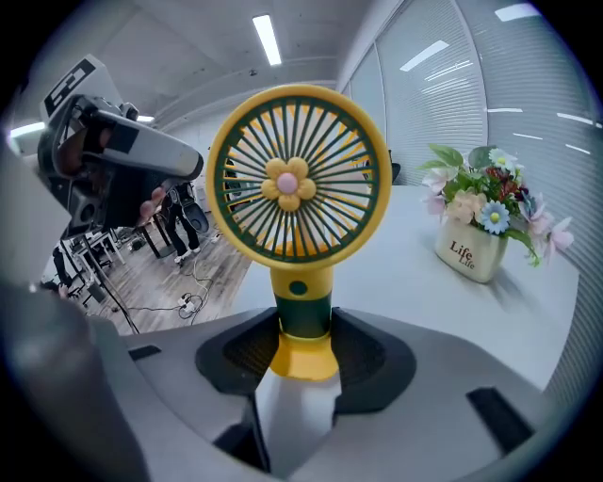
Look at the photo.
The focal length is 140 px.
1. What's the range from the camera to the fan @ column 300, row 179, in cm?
6.6
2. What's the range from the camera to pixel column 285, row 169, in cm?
6.5
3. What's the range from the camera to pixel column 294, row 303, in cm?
8.5
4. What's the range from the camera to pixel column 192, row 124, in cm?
273.2
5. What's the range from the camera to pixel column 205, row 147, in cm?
309.9
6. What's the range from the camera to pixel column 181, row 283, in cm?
121.8
